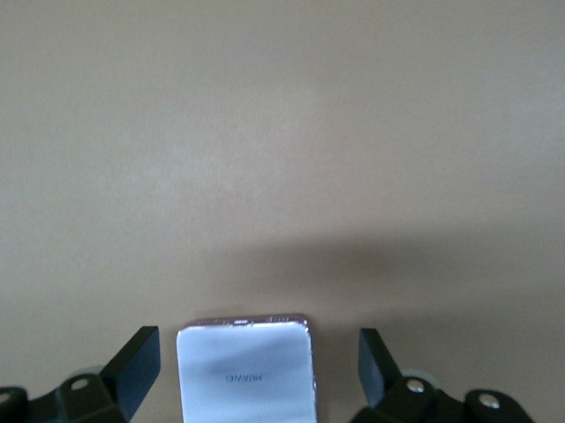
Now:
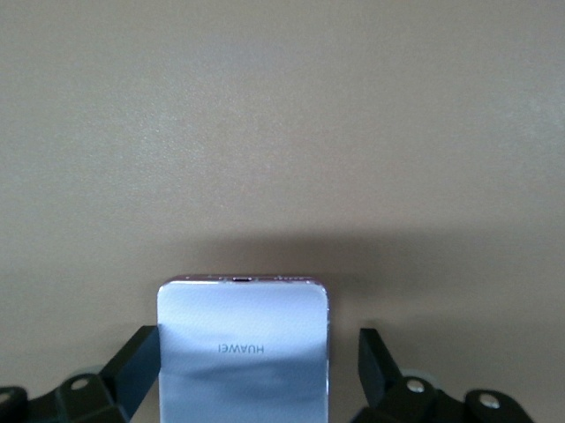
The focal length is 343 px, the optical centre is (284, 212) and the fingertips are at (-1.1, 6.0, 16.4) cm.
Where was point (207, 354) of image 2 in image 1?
[218, 383]
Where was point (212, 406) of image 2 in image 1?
out of view
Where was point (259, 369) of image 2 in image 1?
[258, 394]
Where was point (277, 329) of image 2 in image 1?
[270, 361]
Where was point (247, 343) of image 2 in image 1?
[248, 373]
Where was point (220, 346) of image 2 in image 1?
[227, 377]
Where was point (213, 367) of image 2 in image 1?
[222, 393]
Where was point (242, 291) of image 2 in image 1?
[241, 333]
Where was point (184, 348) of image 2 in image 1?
[199, 379]
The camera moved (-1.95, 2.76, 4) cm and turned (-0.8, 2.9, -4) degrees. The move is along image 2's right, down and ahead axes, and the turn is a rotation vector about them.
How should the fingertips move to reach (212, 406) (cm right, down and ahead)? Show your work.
In image 1: out of view, so can't triangulate
Depth by eye ≈ 14.7 cm
Right of the camera = (x − centre x) × depth / focal length = (212 − 284) × 14.7 / 343 = -3.1 cm
Down from the camera = (y − centre y) × depth / focal length = (406 − 212) × 14.7 / 343 = 8.3 cm
Offset = (right, down, depth) − fingertips = (-3.1, 8.3, 14.7) − (-1.1, 6.0, 16.4) = (-2.0, 2.3, -1.7) cm
If I closed now, would that point be between the fingertips? no
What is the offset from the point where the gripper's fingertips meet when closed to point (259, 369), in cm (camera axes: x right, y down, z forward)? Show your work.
In image 1: (258, 394)
Lens distortion: small
With the camera's turn undone = (258, 394) rotated by (0.8, -2.9, 4) degrees = (228, 386)
Disparity in x = 228 − 259 = -31 px
Pixels from centre = 228 − 284 = -56 px
Depth = (focal length × move right − pixels from centre × move ahead) / disparity = (343 × (-1.95) − (-56) × 4) / (-31) = (-668.85 − (-224)) / (-31) = -444.85 / (-31) = 14.4 cm
Right of the camera = (x − centre x) × depth / focal length = (259 − 284) × 14.4 / 343 = -1.0 cm
Down from the camera = (y − centre y) × depth / focal length = (369 − 212) × 14.4 / 343 = 6.6 cm
Offset = (right, down, depth) − fingertips = (-1.0, 6.6, 14.4) − (-1.1, 6.0, 16.4) = (0.1, 0.6, -2.0) cm
If I closed now, would that point be between the fingertips? yes
